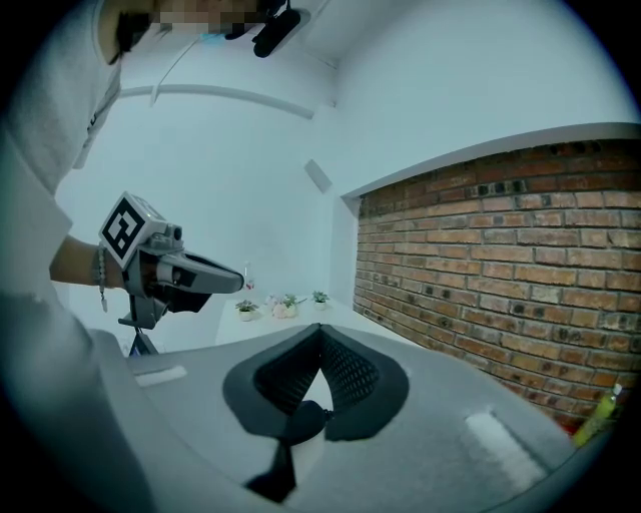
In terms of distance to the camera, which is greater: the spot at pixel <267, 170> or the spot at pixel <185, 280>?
spot at pixel <267, 170>
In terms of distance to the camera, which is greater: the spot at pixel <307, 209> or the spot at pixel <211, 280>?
spot at pixel <307, 209>
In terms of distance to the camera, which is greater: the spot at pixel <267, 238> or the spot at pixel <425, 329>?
spot at pixel <267, 238>
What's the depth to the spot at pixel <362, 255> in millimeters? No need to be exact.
972
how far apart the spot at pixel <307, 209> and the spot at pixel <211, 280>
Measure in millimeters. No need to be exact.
906
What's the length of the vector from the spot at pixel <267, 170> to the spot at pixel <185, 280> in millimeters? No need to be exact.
914
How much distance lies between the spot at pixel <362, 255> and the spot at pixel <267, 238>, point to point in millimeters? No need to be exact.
602
